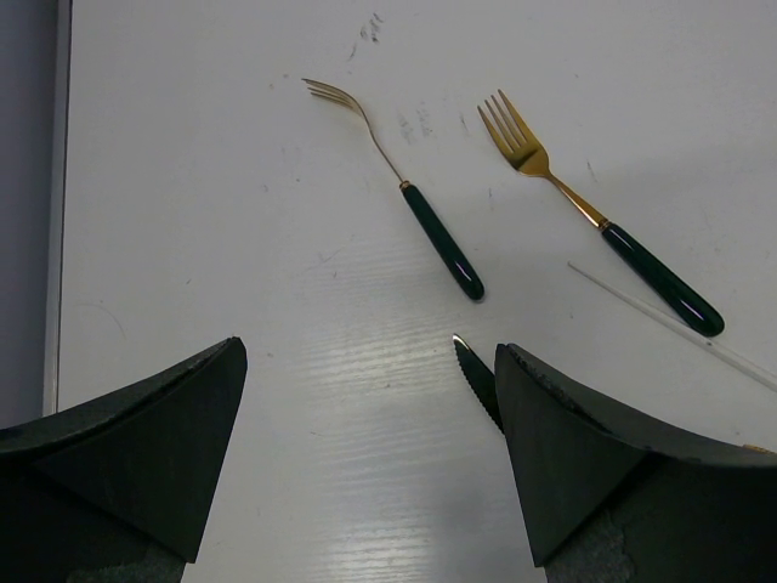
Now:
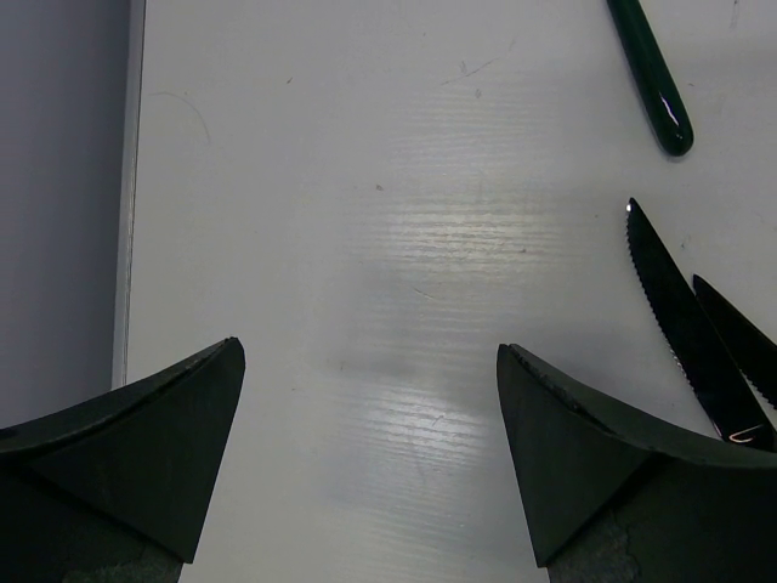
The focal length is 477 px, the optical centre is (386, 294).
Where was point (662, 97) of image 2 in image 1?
[457, 264]
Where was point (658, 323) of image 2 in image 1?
[495, 423]
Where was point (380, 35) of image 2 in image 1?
[256, 241]
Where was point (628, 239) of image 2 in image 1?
[459, 364]
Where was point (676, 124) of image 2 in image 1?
[470, 280]
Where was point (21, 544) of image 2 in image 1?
on the gripper
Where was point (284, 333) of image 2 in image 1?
hidden
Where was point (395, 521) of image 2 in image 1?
out of view
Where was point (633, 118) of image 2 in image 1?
[444, 278]
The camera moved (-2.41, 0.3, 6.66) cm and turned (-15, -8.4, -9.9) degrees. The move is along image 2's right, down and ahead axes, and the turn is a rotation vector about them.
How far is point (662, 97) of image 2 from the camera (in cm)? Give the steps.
Match in image 1: (457, 264)
Lens distortion: small
With the camera's turn undone = (457, 264) rotated by (15, 8.4, 9.9) degrees = (552, 151)
Parallax in x = 552 − 662 = -110 px
Pixels from centre = 552 − 386 = 166 px
Depth = (focal length × move right − pixels from centre × move ahead) ÷ parallax = (477 × (-2.41) − 166 × 6.66) ÷ (-110) = (-1149.57 − 1105.56) ÷ (-110) = -2255.13 ÷ (-110) = 20.5 cm
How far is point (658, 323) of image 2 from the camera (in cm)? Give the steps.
Match in image 1: (495, 423)
Lens distortion: small
With the camera's turn undone = (495, 423) rotated by (15, 8.4, 9.9) degrees = (552, 321)
Parallax in x = 552 − 658 = -106 px
Pixels from centre = 552 − 386 = 166 px
Depth = (focal length × move right − pixels from centre × move ahead) ÷ parallax = (477 × (-2.41) − 166 × 6.66) ÷ (-106) = (-1149.57 − 1105.56) ÷ (-106) = -2255.13 ÷ (-106) = 21.3 cm
